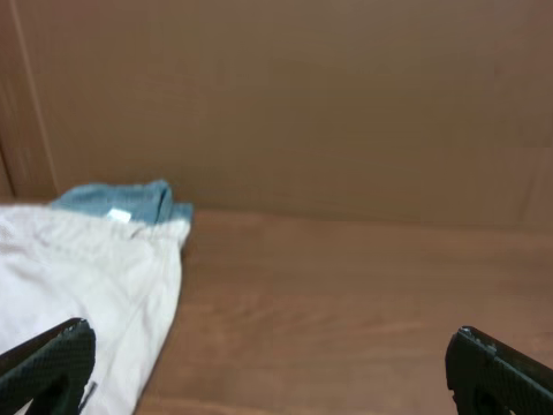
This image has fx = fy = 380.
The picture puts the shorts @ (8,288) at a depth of 14.2 inches.
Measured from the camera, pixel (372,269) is 19.6 inches away.
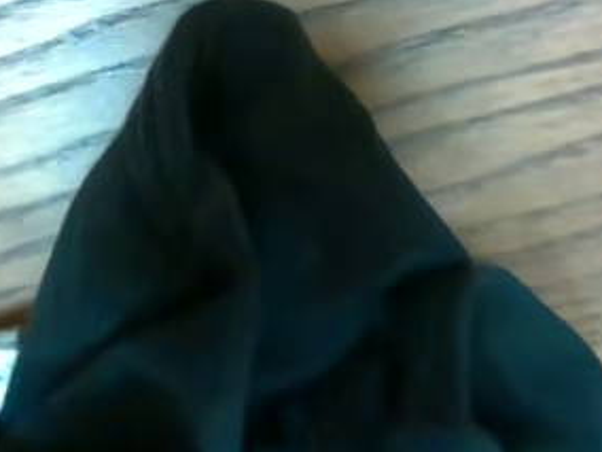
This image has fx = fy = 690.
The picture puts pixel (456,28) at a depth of 5.4 inches.
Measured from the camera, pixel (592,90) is 5.6 inches away.
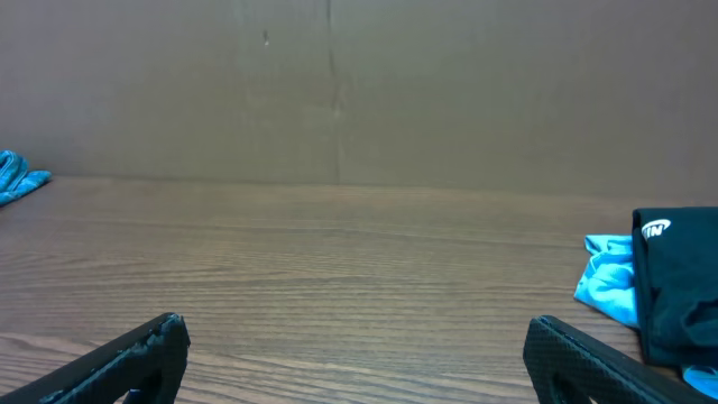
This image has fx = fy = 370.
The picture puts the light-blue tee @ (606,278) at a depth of 14.4 inches.
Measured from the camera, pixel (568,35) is 19.6 inches away.
